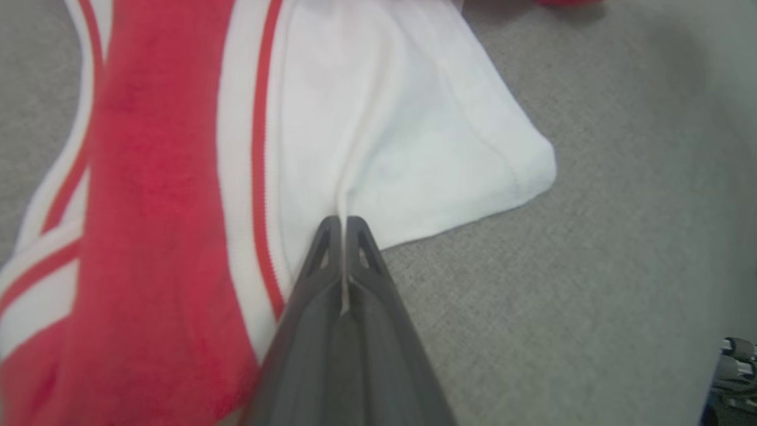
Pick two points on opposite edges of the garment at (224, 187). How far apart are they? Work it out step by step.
True span ~ 15.9 cm
Opposite edges: (39, 187), (549, 187)
Span in pixels = 549 - 39 = 510 px
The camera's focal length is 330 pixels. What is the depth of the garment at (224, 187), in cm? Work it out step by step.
Depth = focal length * true span / span in pixels = 330 * 15.9 / 510 = 10.3 cm
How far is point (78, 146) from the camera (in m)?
0.084
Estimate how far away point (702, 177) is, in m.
0.156
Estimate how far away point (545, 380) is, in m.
0.094
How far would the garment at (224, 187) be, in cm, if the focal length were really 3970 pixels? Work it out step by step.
Depth = focal length * true span / span in pixels = 3970 * 15.9 / 510 = 123.8 cm
